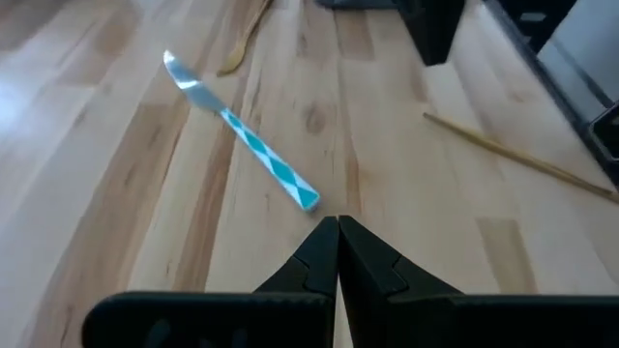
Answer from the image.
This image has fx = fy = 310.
1. Please tell me whether the blue-handled knife @ (253, 146) or the surface at (520, 99) is farther from the camera. Reply in plain English.
The surface at (520, 99) lies farther out.
2. Please tell me the depth of the surface at (334, 222) as seen from the camera. No need to be exact. Reply in plain English.
Close to 98mm.
3. So how far away from us is the surface at (190, 284) in this picture? No need to be exact. Reply in plain English.
Its depth is about 183mm.
4. Next, the distance between the blue-handled knife @ (253, 146) and the surface at (439, 88). No need to be exact. Reply in plain English.
The distance is about 204mm.
5. What distance is the surface at (515, 75) from the camera at? No need to be exact. Reply in plain English.
Estimated at 345mm.
6. Tell me how far it is between the surface at (225, 132) and the surface at (520, 99). No need to be exact. Reply in plain English.
It's about 298mm.
7. The surface at (214, 32) is how far from the camera? No need to be exact. Reply in plain English.
Approximately 349mm.
8. depth from camera for the surface at (439, 88)
No need to be exact. Reply in plain English.
Roughly 320mm.
